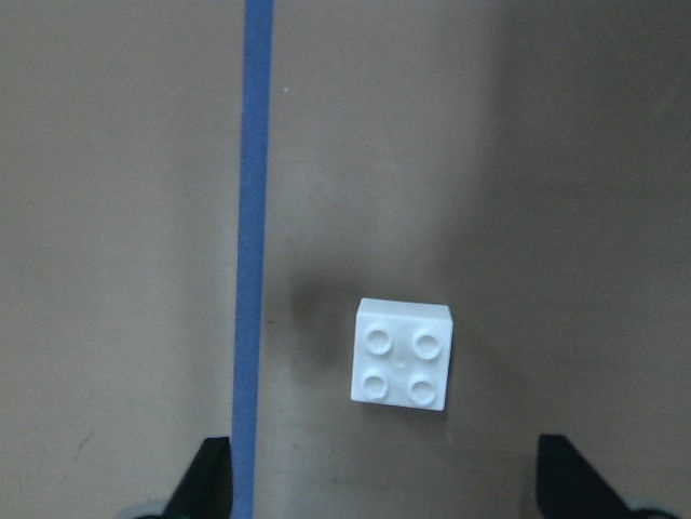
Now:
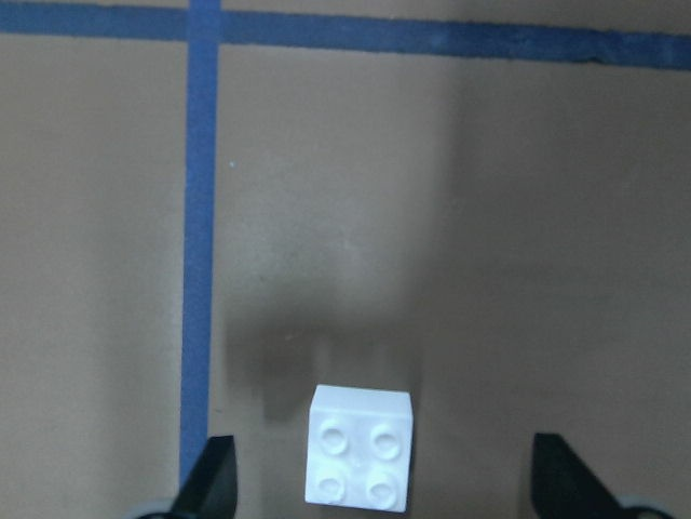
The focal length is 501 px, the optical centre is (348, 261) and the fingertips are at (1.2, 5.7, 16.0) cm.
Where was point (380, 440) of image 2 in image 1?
[422, 341]
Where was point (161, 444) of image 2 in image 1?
[217, 353]
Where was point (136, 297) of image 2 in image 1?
[197, 217]
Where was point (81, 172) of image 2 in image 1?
[147, 99]
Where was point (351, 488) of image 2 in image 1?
[394, 386]
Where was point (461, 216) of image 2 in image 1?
[502, 139]
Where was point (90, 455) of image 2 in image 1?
[154, 363]
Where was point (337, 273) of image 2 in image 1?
[382, 192]
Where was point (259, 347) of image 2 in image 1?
[308, 263]
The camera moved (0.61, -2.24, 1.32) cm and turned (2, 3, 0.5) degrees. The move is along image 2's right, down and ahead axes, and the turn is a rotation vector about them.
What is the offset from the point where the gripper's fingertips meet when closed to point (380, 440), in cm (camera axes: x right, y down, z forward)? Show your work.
Same point in image 1: (422, 341)
Lens distortion: small
Corrected for the turn = (422, 341) rotated by (-2, -3, -0.5) degrees = (397, 358)
Disparity in y = 358 - 440 = -82 px
Pixels from centre = 358 - 261 = 97 px
Depth = (focal length × move down - pixels from centre × move ahead) / disparity = (501 × (-2.24) - 97 × 1.32) / (-82) = (-1122.24 - 128.04) / (-82) = -1250.28 / (-82) = 15.2 cm
Right of the camera = (x - centre x) × depth / focal length = (380 - 348) × 15.2 / 501 = 1.0 cm
Down from the camera = (y - centre y) × depth / focal length = (440 - 261) × 15.2 / 501 = 5.4 cm
Offset = (right, down, depth) - fingertips = (1.0, 5.4, 15.2) - (1.2, 5.7, 16.0) = (-0.2, -0.3, -0.8) cm
Would the fingertips close on that exact spot? yes
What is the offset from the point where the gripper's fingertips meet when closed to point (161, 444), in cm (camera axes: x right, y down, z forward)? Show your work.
Same point in image 1: (217, 353)
Lens distortion: small
Corrected for the turn = (217, 353) rotated by (-2, -3, -0.5) degrees = (188, 374)
Disparity in y = 374 - 444 = -70 px
Pixels from centre = 374 - 261 = 113 px
Depth = (focal length × move down - pixels from centre × move ahead) / disparity = (501 × (-2.24) - 113 × 1.32) / (-70) = (-1122.24 - 149.16) / (-70) = -1271.4 / (-70) = 18.2 cm
Right of the camera = (x - centre x) × depth / focal length = (161 - 348) × 18.2 / 501 = -6.8 cm
Down from the camera = (y - centre y) × depth / focal length = (444 - 261) × 18.2 / 501 = 6.6 cm
Offset = (right, down, depth) - fingertips = (-6.8, 6.6, 18.2) - (1.2, 5.7, 16.0) = (-8.0, 0.9, 2.2) cm
Would the fingertips close on that exact spot? no
